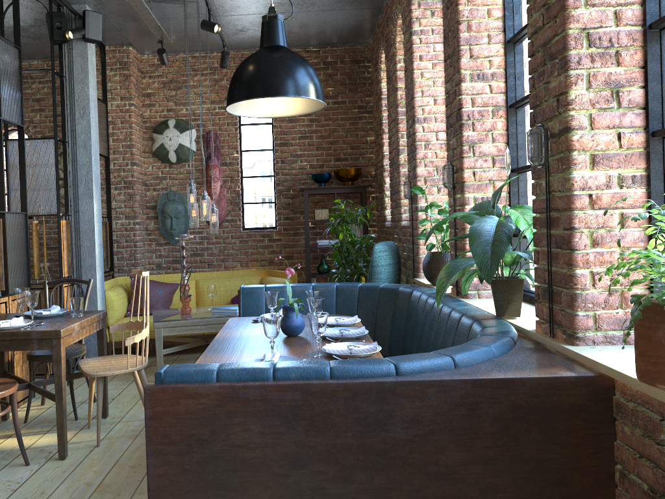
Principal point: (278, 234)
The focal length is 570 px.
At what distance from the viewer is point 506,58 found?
9.97 feet

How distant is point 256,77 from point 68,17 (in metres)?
3.26

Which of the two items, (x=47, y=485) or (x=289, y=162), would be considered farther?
(x=289, y=162)

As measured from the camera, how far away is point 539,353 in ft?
6.32

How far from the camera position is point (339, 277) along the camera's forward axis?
5.33 meters

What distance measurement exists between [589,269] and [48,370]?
3.62m

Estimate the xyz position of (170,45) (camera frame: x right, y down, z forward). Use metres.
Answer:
(-1.21, -2.12, 6.43)

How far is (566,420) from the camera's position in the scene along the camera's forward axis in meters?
1.64

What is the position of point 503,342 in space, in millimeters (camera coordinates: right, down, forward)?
(776, 371, 1966)

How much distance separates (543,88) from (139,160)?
16.9ft

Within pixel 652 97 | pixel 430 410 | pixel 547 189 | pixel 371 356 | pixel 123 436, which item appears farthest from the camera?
pixel 123 436

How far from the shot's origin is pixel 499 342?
1.96 meters

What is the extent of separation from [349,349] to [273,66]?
1.38 metres

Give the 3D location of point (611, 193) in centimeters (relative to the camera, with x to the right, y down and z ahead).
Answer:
(108, -13, 185)

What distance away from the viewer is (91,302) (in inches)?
205

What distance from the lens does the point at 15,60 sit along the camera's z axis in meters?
4.32

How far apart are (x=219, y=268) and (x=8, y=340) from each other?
3630 mm

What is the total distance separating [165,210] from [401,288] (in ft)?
11.8

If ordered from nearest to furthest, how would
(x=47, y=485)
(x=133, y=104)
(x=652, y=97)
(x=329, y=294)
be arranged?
(x=652, y=97) < (x=47, y=485) < (x=329, y=294) < (x=133, y=104)

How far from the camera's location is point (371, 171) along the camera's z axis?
21.7 feet

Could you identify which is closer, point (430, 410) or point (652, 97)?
point (430, 410)

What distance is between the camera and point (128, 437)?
3475 millimetres

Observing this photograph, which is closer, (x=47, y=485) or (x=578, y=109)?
(x=578, y=109)
